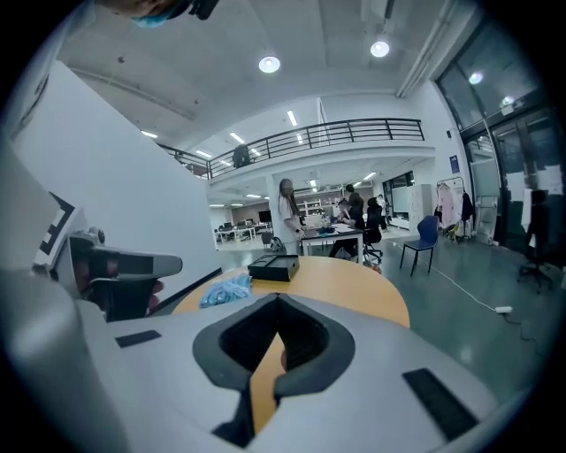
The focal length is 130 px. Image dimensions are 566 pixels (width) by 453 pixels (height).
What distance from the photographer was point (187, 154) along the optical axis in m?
3.355

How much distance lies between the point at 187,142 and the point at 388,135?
6.993 m

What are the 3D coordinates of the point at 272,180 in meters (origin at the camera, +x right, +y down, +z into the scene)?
(-0.298, -1.361, 3.730)

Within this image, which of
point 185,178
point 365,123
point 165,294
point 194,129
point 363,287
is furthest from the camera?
point 194,129

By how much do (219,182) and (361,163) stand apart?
15.084 ft

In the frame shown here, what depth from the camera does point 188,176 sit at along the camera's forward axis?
6.796 feet

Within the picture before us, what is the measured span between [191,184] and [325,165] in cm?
340.6

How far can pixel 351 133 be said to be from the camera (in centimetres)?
326.8

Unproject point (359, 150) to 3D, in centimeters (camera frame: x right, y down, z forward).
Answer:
(213.4, -213.4, 314.2)

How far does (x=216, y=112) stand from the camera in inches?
133.11

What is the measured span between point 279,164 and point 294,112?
2.362 metres

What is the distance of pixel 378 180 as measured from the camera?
4796 millimetres

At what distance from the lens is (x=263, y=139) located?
3.764 m

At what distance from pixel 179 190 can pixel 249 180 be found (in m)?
2.376

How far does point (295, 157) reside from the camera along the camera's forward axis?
3.453 m

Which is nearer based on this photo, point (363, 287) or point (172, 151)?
point (363, 287)

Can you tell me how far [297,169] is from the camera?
12.071 ft

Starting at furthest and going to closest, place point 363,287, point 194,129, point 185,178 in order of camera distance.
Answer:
point 194,129 > point 185,178 > point 363,287

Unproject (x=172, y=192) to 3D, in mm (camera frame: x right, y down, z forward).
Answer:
(-1764, -551, 1727)

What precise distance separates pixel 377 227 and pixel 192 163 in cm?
546.5

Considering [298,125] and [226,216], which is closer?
[298,125]

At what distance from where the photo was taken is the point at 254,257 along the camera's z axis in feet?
11.234
